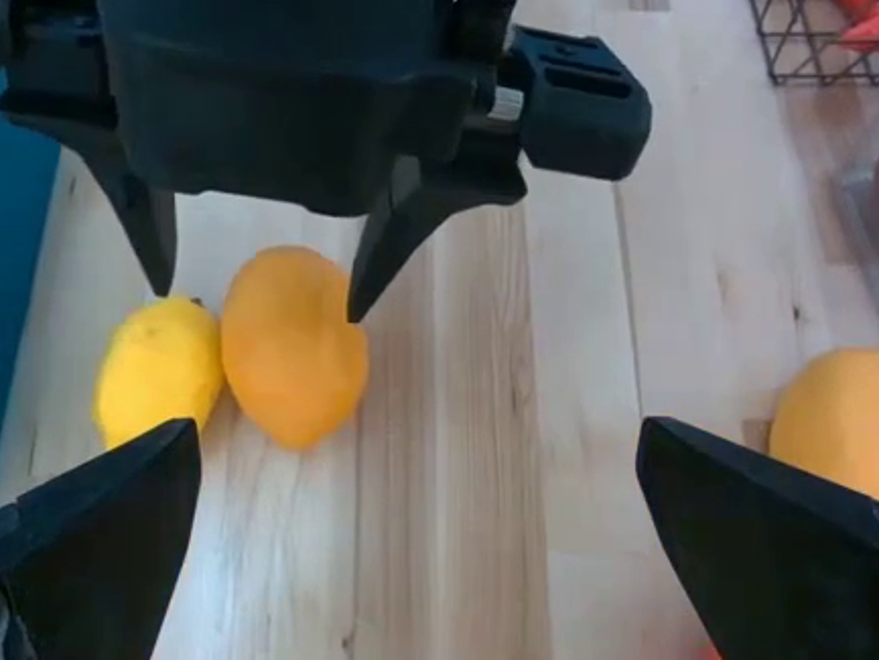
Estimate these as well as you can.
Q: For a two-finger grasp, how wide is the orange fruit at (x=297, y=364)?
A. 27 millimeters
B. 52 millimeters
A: B
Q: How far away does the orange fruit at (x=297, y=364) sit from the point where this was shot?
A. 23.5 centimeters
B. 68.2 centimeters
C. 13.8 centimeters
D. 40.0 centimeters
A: A
